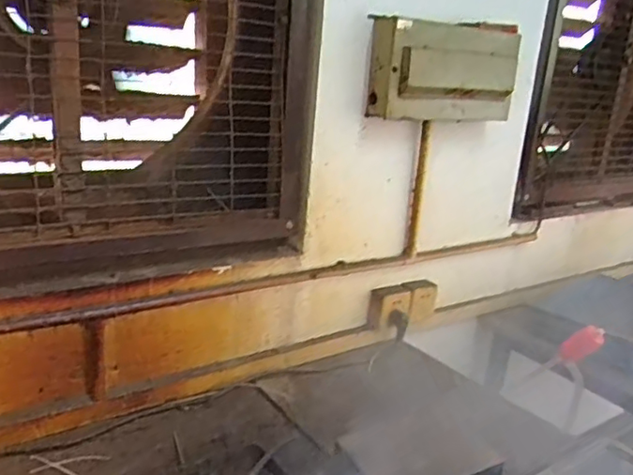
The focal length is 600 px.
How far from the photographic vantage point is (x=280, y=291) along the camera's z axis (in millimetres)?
1208

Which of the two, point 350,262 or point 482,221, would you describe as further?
point 482,221

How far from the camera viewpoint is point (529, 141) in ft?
5.289

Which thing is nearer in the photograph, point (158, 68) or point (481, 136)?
point (158, 68)

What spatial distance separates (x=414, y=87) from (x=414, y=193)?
26.6cm

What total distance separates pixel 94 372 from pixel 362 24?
79.4cm

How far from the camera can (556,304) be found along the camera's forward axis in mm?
1499

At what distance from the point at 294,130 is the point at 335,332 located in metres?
0.511

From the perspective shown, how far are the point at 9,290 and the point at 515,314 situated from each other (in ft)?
4.043

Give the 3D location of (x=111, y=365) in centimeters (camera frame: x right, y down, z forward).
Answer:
(-35.1, 21.9, 102.3)

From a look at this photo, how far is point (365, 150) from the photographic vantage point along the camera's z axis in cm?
121.9

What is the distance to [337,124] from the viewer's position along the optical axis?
1.166 meters

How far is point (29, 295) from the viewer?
93.7cm

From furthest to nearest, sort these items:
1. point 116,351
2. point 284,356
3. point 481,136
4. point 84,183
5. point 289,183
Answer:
point 481,136
point 284,356
point 289,183
point 116,351
point 84,183

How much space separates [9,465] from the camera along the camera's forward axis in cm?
89.1

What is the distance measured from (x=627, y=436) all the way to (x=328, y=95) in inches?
42.98

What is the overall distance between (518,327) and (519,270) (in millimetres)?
216

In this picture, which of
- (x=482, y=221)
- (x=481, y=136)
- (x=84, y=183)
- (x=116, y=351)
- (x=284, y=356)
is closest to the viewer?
(x=84, y=183)

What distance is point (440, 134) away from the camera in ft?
4.518

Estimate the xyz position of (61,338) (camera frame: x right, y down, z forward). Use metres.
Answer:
(-0.409, 0.162, 0.961)

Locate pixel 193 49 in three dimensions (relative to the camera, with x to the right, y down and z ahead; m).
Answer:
(-0.268, -0.411, 1.302)

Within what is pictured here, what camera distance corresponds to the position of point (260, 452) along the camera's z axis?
0.940 metres
